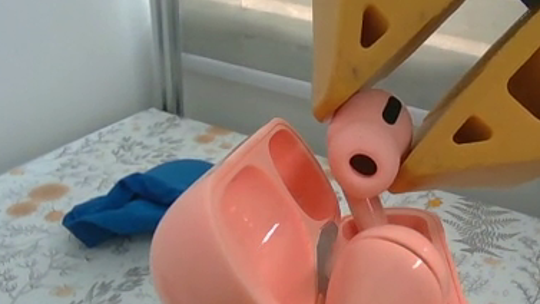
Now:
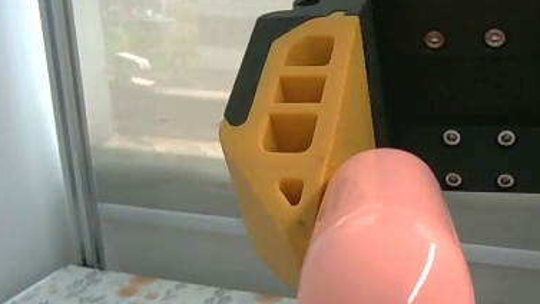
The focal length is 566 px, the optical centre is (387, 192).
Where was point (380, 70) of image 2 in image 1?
moved
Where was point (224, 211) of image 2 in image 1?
[302, 75]
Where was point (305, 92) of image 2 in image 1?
moved
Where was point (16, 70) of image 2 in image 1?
out of view
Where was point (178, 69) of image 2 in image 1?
out of view
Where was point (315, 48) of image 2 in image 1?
moved
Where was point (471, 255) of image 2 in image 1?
out of view
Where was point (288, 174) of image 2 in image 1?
moved
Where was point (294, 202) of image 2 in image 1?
moved
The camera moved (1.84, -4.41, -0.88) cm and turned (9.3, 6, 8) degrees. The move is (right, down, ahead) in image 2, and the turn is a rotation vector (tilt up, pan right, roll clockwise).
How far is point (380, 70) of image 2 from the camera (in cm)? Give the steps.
Same point in image 1: it moved, so can't triangulate
Depth by eye ~ 15.7 cm
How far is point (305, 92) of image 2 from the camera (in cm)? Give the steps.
Same point in image 1: it moved, so can't triangulate
Depth by eye ~ 12.1 cm
